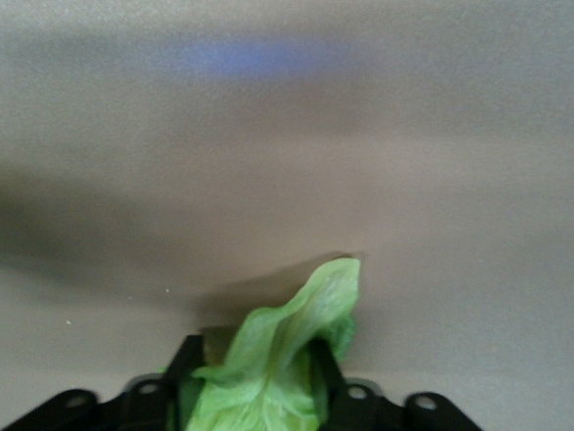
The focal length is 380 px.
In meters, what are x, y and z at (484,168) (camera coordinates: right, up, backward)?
(0.058, 0.014, -0.111)

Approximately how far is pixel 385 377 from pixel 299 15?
5.50 inches

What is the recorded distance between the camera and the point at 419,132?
108mm

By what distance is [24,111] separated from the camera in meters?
0.117

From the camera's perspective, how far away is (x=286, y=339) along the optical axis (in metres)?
0.137

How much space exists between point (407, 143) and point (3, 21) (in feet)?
0.389

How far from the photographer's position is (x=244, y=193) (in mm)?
123

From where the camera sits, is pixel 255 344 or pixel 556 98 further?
pixel 255 344

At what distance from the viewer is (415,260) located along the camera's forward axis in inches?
5.06

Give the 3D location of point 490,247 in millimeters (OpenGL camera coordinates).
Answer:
(67, -11, -124)

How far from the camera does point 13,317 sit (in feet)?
0.533

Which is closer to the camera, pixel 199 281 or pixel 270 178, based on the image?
pixel 270 178

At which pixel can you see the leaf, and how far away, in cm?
(292, 325), 13.6 cm

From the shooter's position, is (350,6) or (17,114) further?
(17,114)

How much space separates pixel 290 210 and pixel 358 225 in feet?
0.075

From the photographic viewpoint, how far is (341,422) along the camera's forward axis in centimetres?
9.8

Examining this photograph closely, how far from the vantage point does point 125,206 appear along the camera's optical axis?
0.129 metres
